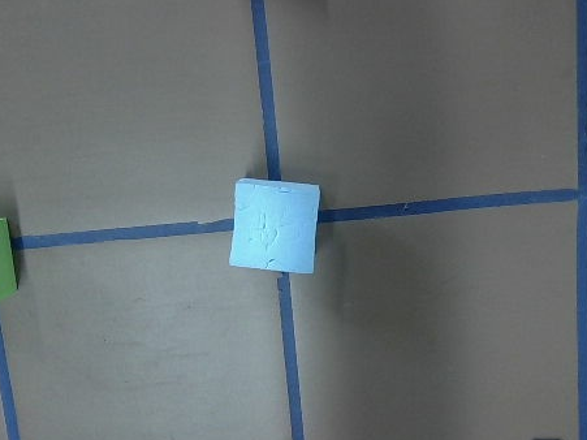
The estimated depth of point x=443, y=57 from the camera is 45.7cm.
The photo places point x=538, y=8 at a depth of 45.1cm.
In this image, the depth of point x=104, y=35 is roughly 45.8cm.
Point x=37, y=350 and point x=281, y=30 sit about 32.2cm from each other.
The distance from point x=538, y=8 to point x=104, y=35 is 32.3cm.
